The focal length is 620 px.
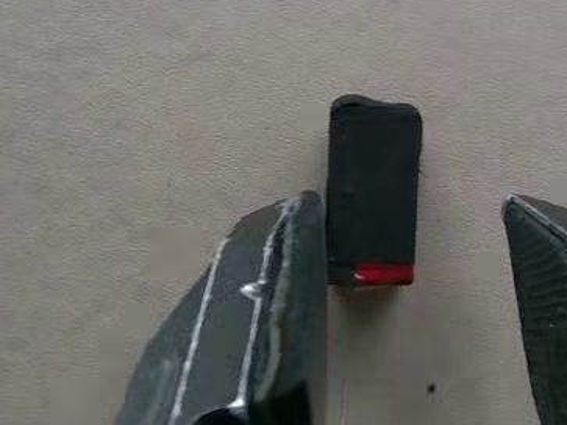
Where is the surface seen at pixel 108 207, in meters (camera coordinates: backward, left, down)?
(-0.116, 0.032, -0.001)

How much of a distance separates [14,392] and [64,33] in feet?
0.22

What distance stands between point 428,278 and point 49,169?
7.3 cm

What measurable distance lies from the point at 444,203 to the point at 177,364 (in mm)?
67

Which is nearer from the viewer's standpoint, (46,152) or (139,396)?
(139,396)

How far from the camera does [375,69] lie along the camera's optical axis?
119 millimetres

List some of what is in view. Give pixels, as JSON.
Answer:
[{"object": "red band", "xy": [385, 274]}]

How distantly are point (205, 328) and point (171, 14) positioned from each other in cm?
7.6

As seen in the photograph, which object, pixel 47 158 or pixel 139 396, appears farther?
pixel 47 158

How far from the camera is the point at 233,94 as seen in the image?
11.9 cm

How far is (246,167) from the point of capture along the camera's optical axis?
0.383 feet

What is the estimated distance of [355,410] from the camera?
10.9cm

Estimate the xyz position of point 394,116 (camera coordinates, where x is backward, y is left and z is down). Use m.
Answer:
(-0.110, -0.020, -0.017)

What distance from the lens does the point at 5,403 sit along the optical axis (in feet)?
0.36

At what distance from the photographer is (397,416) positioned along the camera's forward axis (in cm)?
10.8

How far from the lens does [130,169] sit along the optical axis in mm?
117

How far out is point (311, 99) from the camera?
0.12 meters
